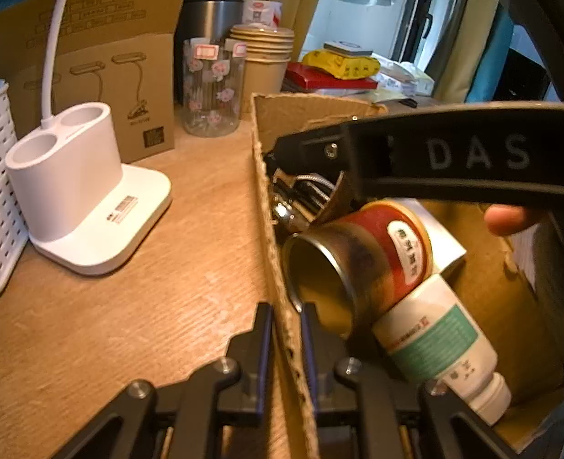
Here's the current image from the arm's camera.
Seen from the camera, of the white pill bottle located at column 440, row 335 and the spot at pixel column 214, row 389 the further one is the white pill bottle located at column 440, row 335.
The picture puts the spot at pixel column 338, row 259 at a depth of 10.8cm.
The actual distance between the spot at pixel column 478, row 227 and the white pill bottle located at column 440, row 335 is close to 7.8cm.
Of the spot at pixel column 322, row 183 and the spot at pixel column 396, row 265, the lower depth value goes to the spot at pixel column 396, row 265.
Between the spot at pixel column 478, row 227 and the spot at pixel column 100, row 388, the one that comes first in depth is the spot at pixel column 100, row 388.
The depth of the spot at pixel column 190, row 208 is 20.1cm.
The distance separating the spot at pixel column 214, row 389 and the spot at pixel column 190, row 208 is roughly 15.7cm.
